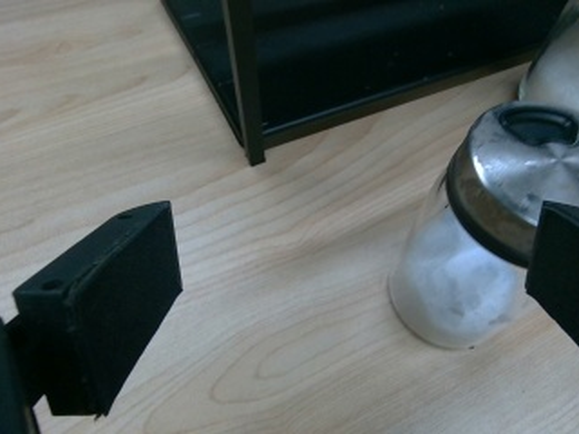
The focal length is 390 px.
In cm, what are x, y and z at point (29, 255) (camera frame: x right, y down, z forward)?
(-13.4, 2.0, 21.3)

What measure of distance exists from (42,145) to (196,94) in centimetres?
10.1

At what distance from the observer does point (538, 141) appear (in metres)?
0.114

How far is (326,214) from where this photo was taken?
0.227m

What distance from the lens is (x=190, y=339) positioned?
0.189 m

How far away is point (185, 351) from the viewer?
18.6 centimetres

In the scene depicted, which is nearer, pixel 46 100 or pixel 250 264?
pixel 250 264

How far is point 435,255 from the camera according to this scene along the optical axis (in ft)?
0.467

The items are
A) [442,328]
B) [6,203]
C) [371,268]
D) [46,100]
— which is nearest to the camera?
[442,328]

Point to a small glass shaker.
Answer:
[520,225]

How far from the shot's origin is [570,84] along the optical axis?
9.14 inches

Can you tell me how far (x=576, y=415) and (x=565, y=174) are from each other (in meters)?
0.129

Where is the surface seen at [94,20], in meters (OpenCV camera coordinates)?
(-0.157, -0.159, 0.328)

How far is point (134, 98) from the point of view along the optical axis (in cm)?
27.8

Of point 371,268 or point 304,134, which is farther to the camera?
point 304,134

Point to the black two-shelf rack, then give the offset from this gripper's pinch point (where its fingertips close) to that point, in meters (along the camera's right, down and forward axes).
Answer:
(248,82), offset (-0.039, -0.072, 0.081)

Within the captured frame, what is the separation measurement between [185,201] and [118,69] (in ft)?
0.439

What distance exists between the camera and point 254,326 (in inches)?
7.56

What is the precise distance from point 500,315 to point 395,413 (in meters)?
0.066
